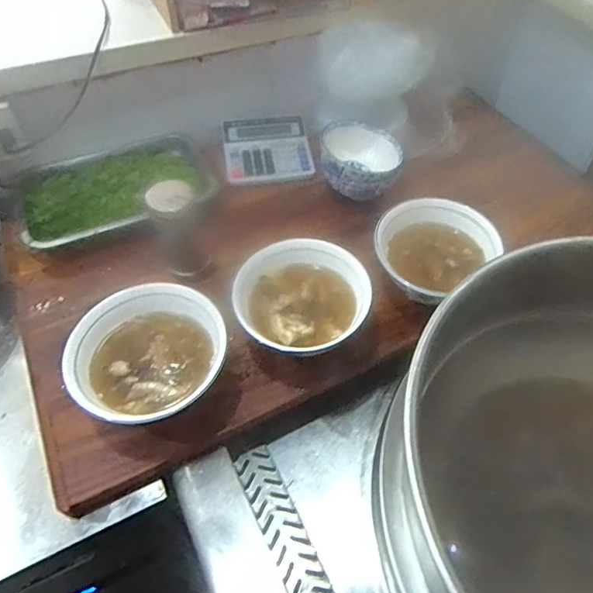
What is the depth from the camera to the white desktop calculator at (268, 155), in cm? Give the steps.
Opposite edges: (223, 150), (311, 151)
Real size parallel to the image plane ≈ 16.8 cm
Size in the image = √((311 - 223)² + (151 - 150)²) = 88 px
Focal length ≈ 500 px
Depth = focal length · real size / size in the image = 500 · 16.8 / 88 = 95.5 cm
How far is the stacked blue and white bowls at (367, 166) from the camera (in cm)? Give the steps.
Opposite edges: (320, 160), (404, 160)
Real size parallel to the image plane ≈ 14.7 cm
Size in the image = 404 - 320 = 84 px
Depth = focal length · real size / size in the image = 500 · 14.7 / 84 = 87.5 cm
